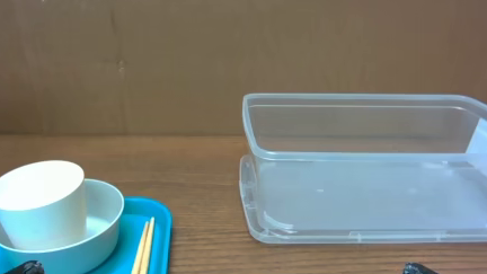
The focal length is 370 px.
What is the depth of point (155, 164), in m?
0.55
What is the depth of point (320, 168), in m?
0.35
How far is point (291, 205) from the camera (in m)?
0.38
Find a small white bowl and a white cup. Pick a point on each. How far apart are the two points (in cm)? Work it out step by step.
Small white bowl: at (70, 261), depth ≈ 32.2 cm
White cup: at (37, 200), depth ≈ 30.6 cm
Offset across the image ≈ 6.0 cm
Depth offset = 32.2 - 30.6 = 1.6 cm
Total distance = √(offset across the image² + depth offset²) = √(6.0² + 1.6²) = 6.2 cm
